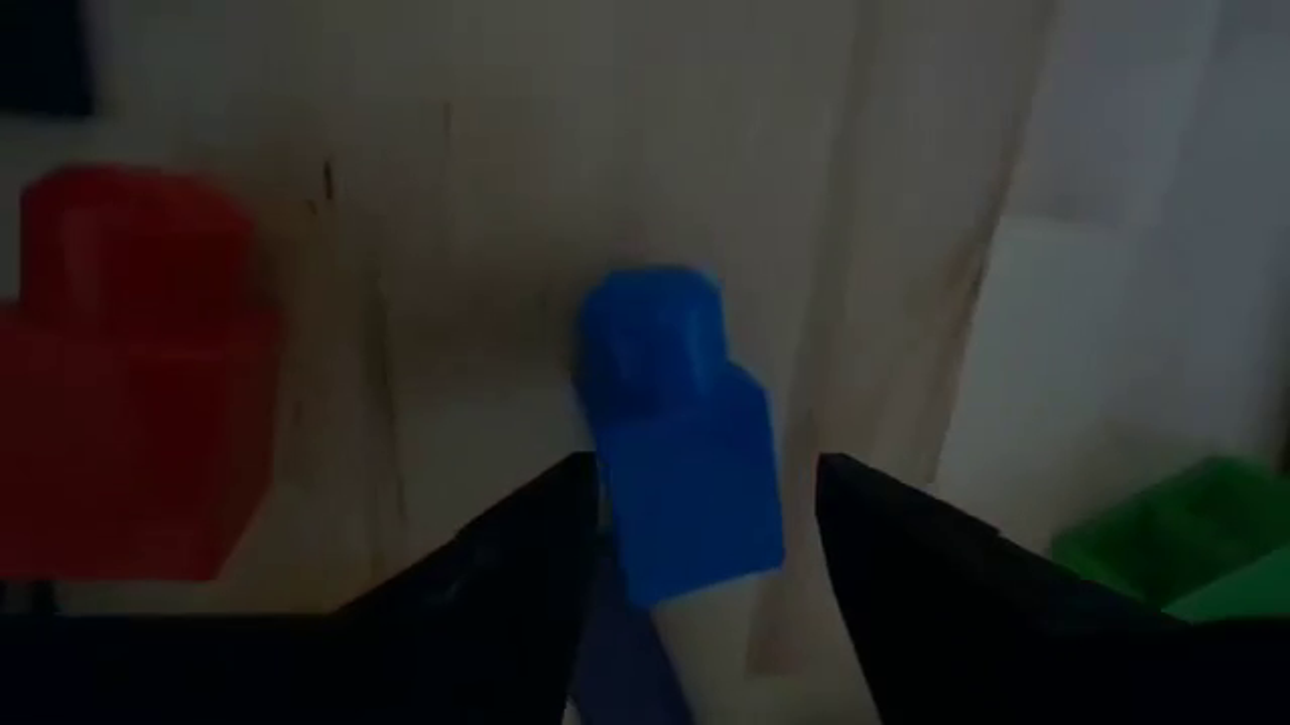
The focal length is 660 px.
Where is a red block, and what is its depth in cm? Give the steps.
Location: (132, 373)
Endpoints: (140, 170), (140, 578)
Size in the image = 578 - 170 = 408 px
Actual size ≈ 6.0 cm
Depth = focal length × actual size / size in the image = 660 × 6.0 / 408 = 9.7 cm
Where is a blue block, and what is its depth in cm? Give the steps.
Location: (676, 433)
Endpoints: (641, 270), (718, 581)
Size in the image = √((718 - 641)² + (581 - 270)²) = 320 px
Actual size ≈ 5.9 cm
Depth = focal length × actual size / size in the image = 660 × 5.9 / 320 = 12.2 cm
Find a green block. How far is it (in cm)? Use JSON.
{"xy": [1190, 534], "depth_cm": 17.9}
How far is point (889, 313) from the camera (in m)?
0.150
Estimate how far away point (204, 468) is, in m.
0.096
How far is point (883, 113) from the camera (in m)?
0.135
